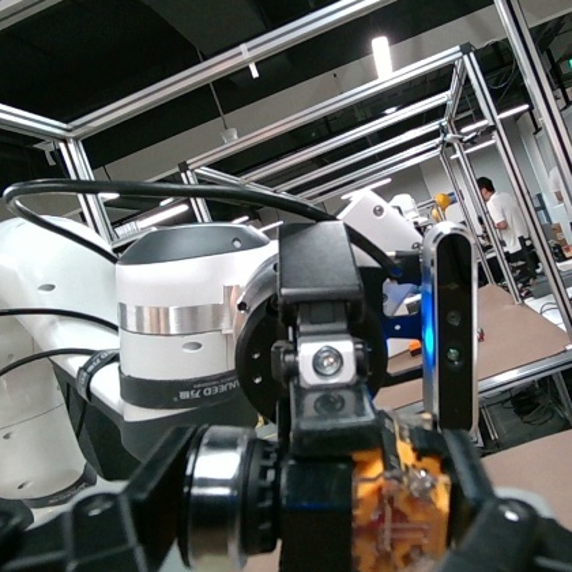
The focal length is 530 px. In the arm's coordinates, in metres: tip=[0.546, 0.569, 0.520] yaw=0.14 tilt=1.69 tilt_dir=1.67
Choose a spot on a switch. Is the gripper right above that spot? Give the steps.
Switch: at (390, 515)
Spot straight below the gripper: (324, 450)
Gap right in the picture ~ 0.016 m
Gap up in the picture ~ -0.038 m
Picture right, in the arm's axes = (cos(yaw), sin(yaw)) = (cos(0.14), sin(0.14)) = (0.990, 0.140)
Picture up, in the arm's axes = (-sin(yaw), cos(yaw)) = (-0.140, 0.990)
Move = gap right * picture right + gap up * picture up = 0.016 * (0.990, 0.140) + (-0.038) * (-0.140, 0.990) = (0.021, -0.035) m
New position = tip + move = (0.546, 0.569) + (0.021, -0.035) = (0.567, 0.534) m
Distance to move = sqrt(0.021**2 + (-0.035)**2) = 0.041 m
Lined up (within 0.02 m)? 0.041 >= 0.02, so no
